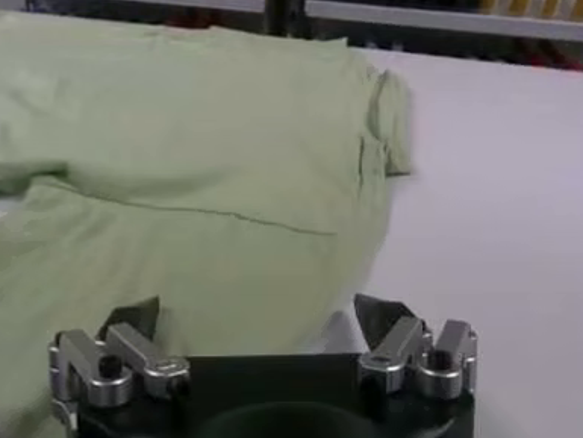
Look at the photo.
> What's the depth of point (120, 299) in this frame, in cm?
23.9 cm
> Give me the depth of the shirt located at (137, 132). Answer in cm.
38.8 cm
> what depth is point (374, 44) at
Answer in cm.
143.7 cm
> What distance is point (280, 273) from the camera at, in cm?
26.8 cm
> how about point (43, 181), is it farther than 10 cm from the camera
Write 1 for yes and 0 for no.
1
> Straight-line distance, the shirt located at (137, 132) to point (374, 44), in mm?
1188 mm
